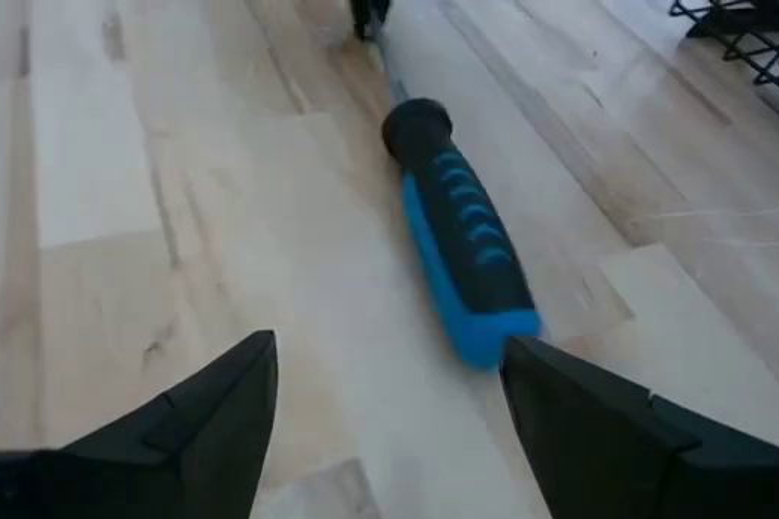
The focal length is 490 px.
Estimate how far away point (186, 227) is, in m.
0.193
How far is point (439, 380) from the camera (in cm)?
17.4
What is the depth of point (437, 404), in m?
0.168
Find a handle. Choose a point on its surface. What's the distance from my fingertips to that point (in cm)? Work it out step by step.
Where the fingertips would meet: pixel (394, 355), depth ≈ 10.9 cm
Handle: pixel (458, 233), depth ≈ 18.1 cm
Ahead = object depth − fingertip depth = 18.1 − 10.9 = 7.2 cm
Right of the fingertips ≈ 3.1 cm
Down from the fingertips ≈ -3.3 cm
Straight-line distance = √(ahead² + right² + down²) = √(7.2² + 3.1² + (-3.3)²) = 8.5 cm
